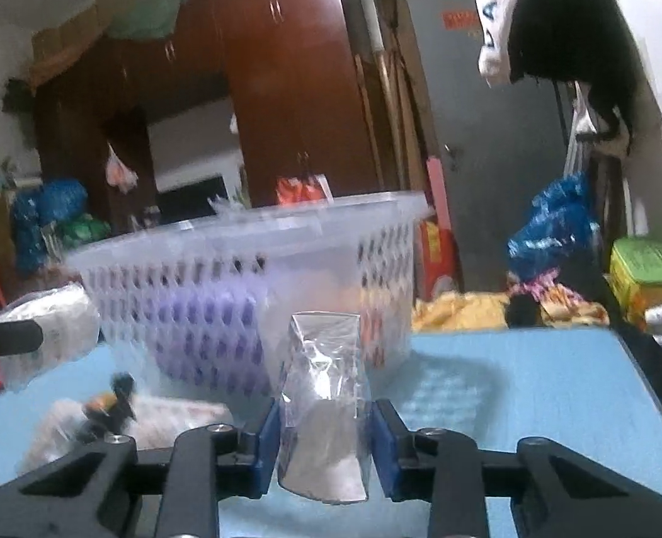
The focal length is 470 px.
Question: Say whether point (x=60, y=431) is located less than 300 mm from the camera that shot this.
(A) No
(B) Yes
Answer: B

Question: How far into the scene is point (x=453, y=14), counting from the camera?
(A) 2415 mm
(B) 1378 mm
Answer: A

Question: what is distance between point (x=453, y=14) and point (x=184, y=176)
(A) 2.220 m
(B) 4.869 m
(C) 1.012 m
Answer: A

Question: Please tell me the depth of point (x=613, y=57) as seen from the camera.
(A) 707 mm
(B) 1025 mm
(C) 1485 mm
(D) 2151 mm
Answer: B

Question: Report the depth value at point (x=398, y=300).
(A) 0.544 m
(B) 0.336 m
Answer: B

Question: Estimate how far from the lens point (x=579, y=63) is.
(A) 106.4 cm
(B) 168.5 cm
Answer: A

